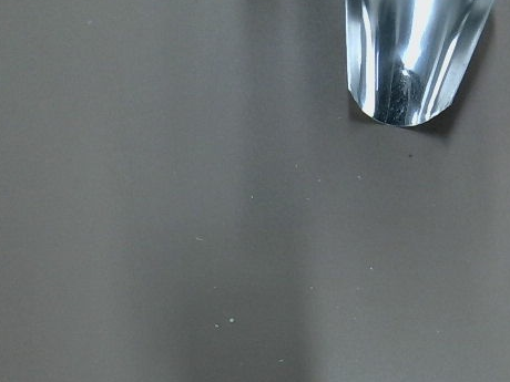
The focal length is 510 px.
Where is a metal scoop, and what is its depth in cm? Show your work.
Pixel: (411, 34)
Endpoints: (347, 55), (470, 55)
Size in pixels = 470 - 347 = 123 px
Real size ≈ 8.0 cm
Distance from the camera = focal length × real size / size in pixels = 510 × 8.0 / 123 = 33.2 cm
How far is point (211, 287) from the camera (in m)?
0.359
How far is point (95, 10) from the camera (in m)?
0.368
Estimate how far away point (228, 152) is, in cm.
36.0
